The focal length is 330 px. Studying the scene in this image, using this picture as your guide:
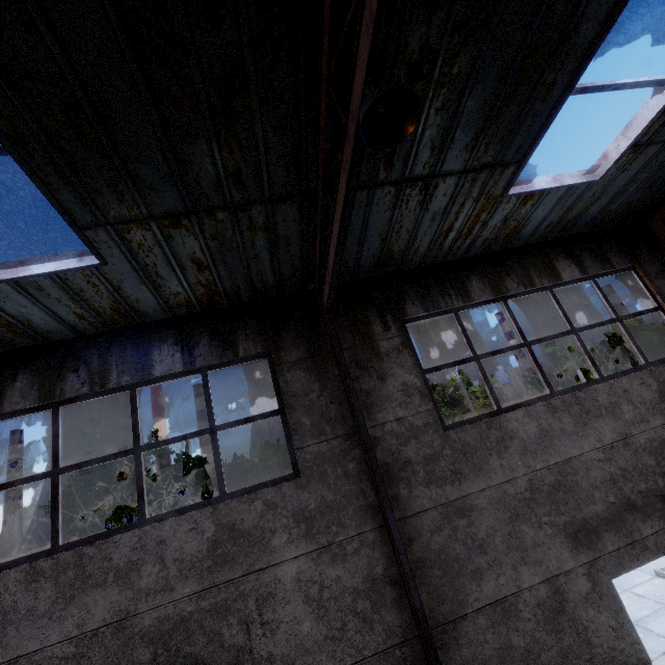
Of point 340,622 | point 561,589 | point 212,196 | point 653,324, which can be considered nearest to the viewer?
point 212,196

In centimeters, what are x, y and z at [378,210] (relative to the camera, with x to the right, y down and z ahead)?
(69, -183, 498)

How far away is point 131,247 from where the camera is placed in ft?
14.0

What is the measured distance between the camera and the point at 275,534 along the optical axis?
468 centimetres

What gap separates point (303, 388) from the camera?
5508mm

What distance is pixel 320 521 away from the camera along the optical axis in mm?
4797

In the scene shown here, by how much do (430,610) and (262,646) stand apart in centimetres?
225

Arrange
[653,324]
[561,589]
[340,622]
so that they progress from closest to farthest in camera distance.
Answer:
[340,622], [561,589], [653,324]

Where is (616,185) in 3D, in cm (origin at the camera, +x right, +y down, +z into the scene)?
(532, -275, 622)

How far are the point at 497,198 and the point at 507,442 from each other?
404 centimetres

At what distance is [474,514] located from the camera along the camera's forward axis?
198 inches

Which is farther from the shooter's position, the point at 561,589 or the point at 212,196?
the point at 561,589

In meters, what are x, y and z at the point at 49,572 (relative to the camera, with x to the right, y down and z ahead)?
(-3.65, 3.09, 4.29)

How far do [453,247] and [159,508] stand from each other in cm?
2457

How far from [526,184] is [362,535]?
616 centimetres

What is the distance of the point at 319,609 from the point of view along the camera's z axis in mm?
4406

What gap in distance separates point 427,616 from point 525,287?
231 inches

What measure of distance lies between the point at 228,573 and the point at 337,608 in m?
1.53

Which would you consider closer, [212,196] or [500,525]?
[212,196]

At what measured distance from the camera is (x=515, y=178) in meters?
5.18

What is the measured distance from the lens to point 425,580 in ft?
15.2

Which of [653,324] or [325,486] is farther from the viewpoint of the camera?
[653,324]

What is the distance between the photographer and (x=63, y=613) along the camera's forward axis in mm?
4145
